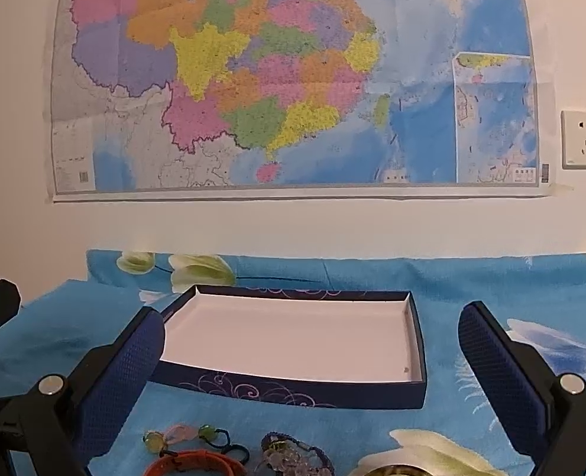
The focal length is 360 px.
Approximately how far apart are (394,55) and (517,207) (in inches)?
11.17

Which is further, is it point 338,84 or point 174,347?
point 338,84

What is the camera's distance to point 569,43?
1.212ft

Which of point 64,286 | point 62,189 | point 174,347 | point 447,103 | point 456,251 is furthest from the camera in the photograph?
point 62,189

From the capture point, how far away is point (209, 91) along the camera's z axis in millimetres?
521

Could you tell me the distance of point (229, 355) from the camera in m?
0.378

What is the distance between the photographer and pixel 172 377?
1.053ft

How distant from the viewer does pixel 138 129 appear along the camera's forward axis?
568 millimetres

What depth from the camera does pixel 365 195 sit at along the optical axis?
1.670ft

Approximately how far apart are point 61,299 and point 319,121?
1.632ft

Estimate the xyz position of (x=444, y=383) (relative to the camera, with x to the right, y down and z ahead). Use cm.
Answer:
(14.0, 14.0, 30.2)

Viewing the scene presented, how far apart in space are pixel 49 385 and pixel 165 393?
284 mm

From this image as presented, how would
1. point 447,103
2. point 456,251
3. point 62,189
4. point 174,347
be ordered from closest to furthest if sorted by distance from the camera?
point 174,347 → point 447,103 → point 456,251 → point 62,189

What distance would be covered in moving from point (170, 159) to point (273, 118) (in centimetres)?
19.1

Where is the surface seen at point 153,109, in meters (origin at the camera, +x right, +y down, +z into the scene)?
(-0.238, -0.211, 0.552)

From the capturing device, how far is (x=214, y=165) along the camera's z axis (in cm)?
55.1

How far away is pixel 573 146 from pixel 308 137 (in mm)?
408

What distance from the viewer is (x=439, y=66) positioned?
1.426 feet

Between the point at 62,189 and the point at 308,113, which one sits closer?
the point at 308,113

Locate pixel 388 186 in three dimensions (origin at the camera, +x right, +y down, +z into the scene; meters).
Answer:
(0.135, -0.072, 0.498)

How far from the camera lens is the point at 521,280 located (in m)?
0.457

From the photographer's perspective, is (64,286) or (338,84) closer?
(338,84)

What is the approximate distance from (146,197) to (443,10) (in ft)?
1.853
